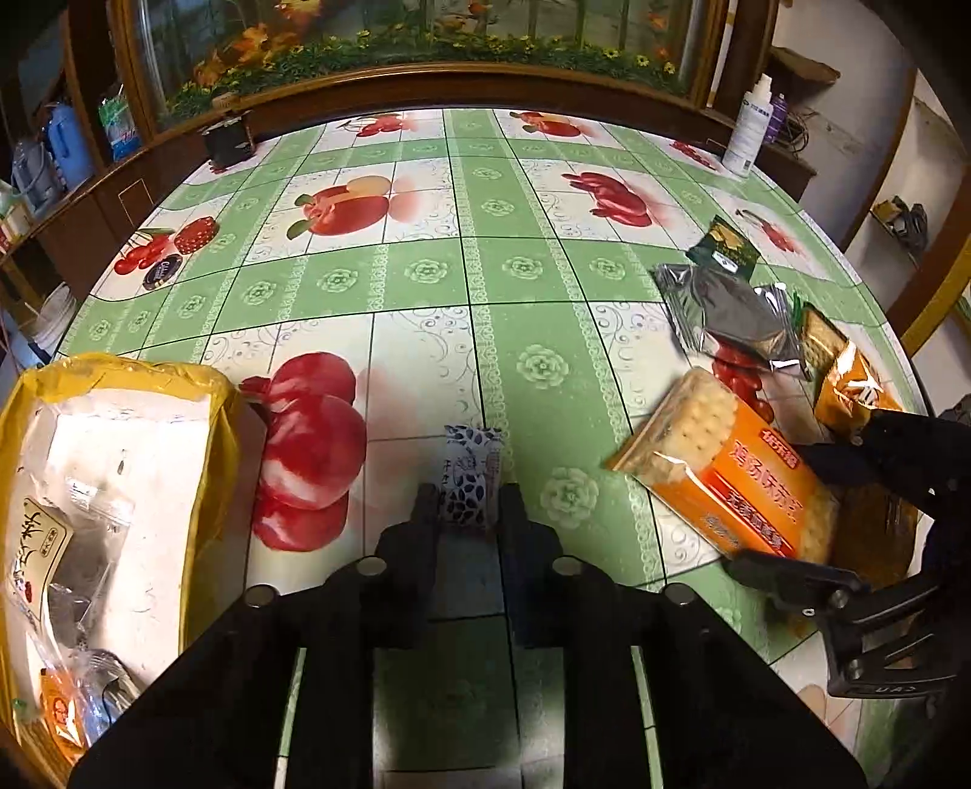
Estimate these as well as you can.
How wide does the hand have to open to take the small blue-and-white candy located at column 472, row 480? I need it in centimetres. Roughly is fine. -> 2 centimetres
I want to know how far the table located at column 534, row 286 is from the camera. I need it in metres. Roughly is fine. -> 0.19 metres
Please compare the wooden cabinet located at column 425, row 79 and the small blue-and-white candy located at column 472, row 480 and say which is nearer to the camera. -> the small blue-and-white candy
